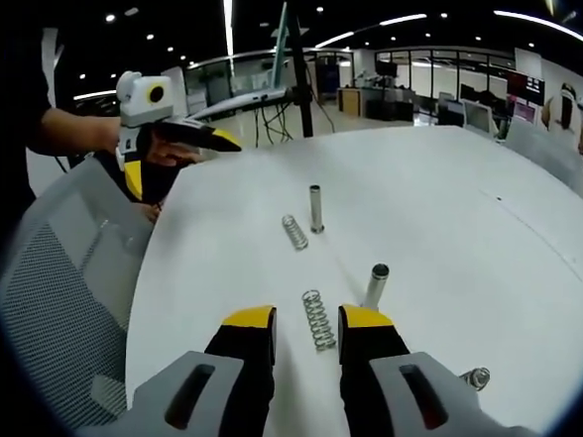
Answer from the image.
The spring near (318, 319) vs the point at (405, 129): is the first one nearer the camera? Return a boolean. True
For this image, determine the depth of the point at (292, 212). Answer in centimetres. 29 centimetres.
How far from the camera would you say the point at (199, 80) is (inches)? 175 inches.
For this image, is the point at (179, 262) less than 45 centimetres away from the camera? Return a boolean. True
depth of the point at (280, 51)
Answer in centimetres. 37 centimetres.
